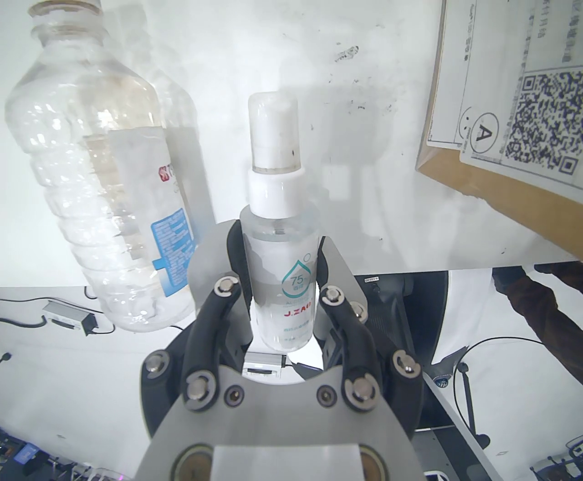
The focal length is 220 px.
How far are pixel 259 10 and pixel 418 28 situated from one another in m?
0.080

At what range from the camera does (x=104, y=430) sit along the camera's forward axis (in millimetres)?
1601

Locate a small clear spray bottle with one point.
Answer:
[273,136]

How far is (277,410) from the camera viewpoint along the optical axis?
0.184ft

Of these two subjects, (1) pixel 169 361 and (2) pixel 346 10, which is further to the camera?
(2) pixel 346 10

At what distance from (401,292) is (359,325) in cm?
62.8

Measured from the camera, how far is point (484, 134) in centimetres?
8.0

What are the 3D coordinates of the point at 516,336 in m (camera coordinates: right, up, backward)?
(1.241, -0.502, -1.055)

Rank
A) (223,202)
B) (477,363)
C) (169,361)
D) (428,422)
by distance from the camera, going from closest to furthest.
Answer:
(169,361) < (223,202) < (428,422) < (477,363)

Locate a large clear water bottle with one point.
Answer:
(100, 182)

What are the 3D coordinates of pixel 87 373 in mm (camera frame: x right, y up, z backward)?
(-1294, -862, -1329)

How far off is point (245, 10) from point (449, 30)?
0.328 feet

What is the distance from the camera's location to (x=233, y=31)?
10.6 cm

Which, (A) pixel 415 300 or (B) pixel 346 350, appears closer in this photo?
(B) pixel 346 350

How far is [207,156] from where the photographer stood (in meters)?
0.139

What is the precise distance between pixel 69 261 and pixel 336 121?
0.808 feet

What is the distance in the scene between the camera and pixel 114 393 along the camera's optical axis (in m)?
1.415

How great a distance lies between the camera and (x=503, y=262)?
0.553ft

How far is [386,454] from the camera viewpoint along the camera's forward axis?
4.8cm
